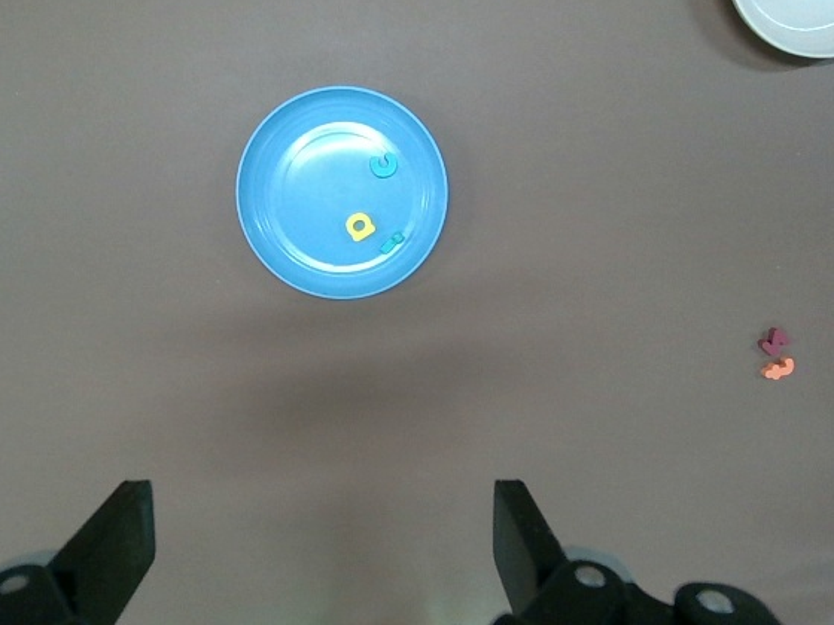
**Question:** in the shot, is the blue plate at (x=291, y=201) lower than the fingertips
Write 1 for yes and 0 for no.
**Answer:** 0.

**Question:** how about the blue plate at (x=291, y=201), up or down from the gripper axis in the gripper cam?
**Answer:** The gripper should go up.

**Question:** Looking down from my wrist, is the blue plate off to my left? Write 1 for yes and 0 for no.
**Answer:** 1

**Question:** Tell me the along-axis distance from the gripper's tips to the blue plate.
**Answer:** Estimated 403 millimeters.

